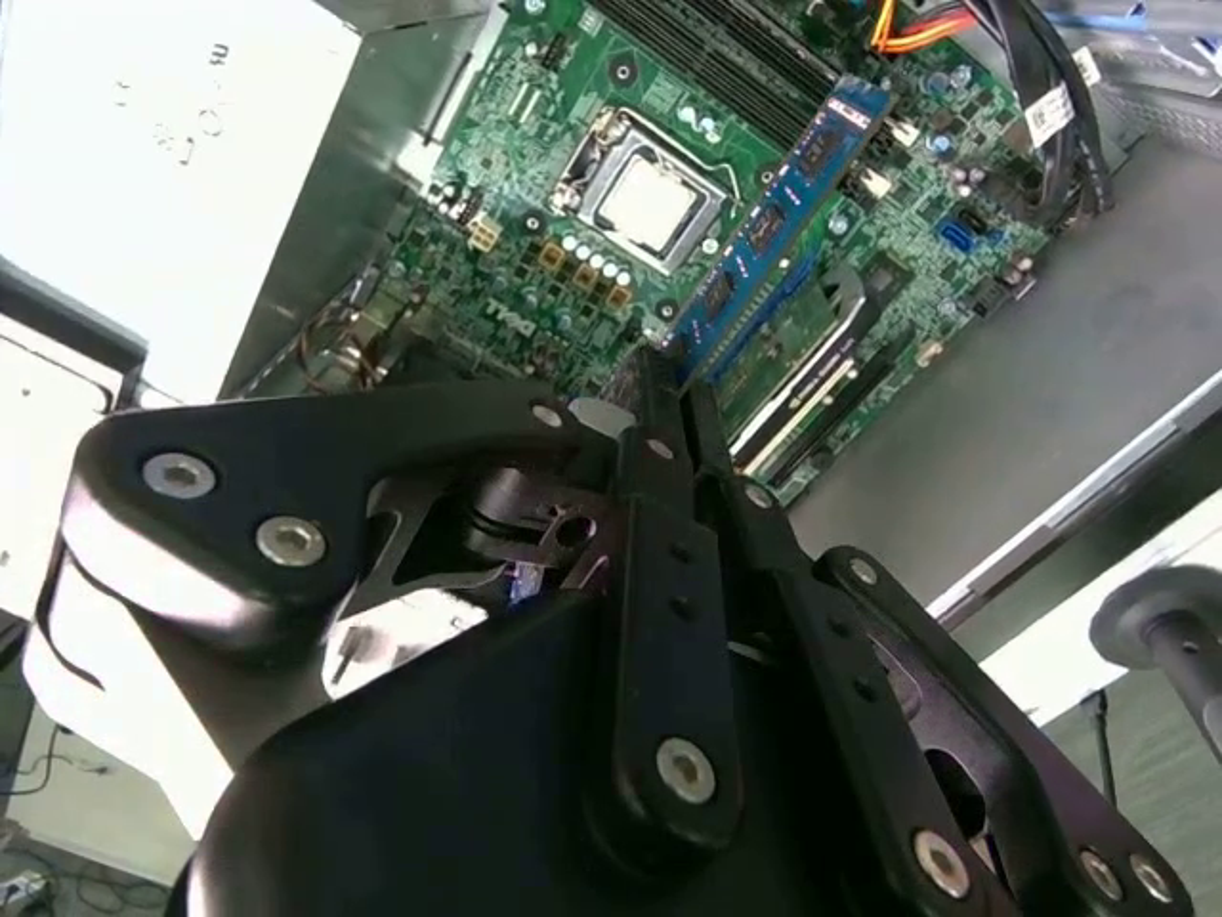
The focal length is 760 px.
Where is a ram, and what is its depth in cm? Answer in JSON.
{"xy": [787, 201], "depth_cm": 15.3}
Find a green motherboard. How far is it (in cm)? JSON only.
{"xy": [556, 115], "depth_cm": 32.0}
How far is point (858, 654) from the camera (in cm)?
9.2
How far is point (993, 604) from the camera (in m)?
0.243
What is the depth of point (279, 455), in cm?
8.3
